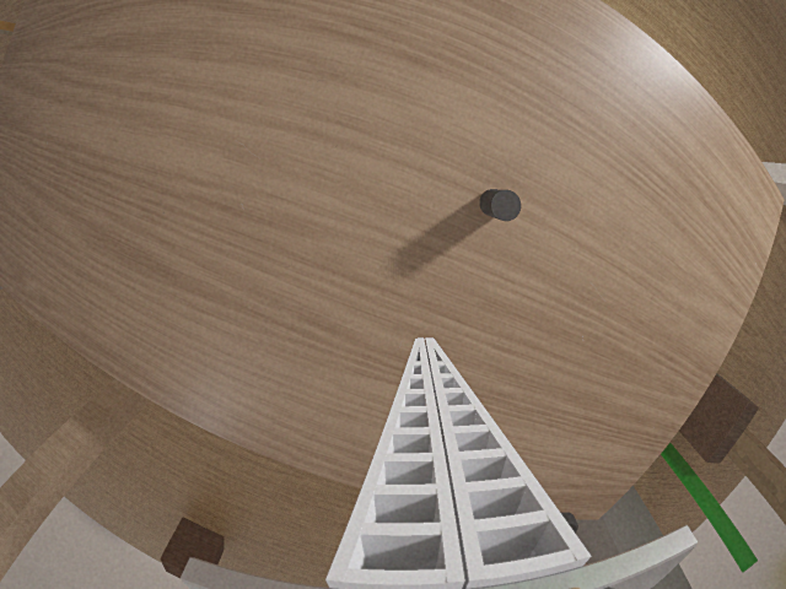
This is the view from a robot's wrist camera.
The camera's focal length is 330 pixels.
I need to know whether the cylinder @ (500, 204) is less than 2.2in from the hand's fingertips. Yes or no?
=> No.
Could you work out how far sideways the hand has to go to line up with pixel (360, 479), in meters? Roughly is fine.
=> Looks like 0.05m left.
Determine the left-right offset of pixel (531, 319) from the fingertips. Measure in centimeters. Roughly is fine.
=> Close to 10cm right.
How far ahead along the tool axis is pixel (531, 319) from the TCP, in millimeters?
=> 109mm along the approach axis.
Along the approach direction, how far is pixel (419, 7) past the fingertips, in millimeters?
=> 108mm forward.
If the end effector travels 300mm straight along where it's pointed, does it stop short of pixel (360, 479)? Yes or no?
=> No.
